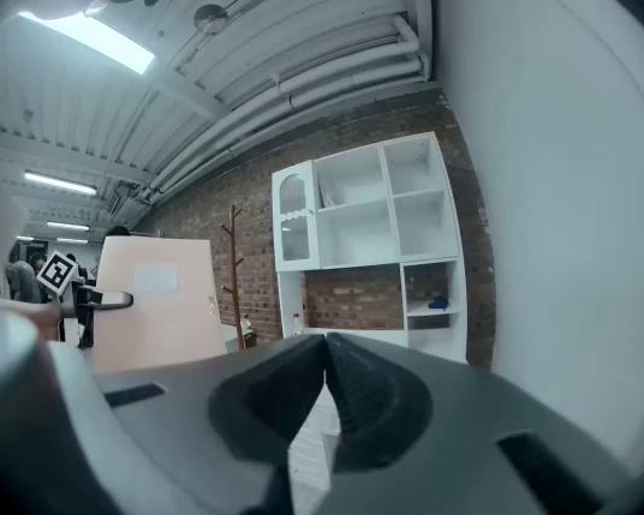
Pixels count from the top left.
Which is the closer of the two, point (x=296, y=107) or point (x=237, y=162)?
Point (x=296, y=107).
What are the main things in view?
White cabinet, coat stand, pale panel, brick wall, ceiling pipes
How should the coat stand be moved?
Grip its central pole and keep it upright
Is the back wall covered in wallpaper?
No, the back wall is bare brick.
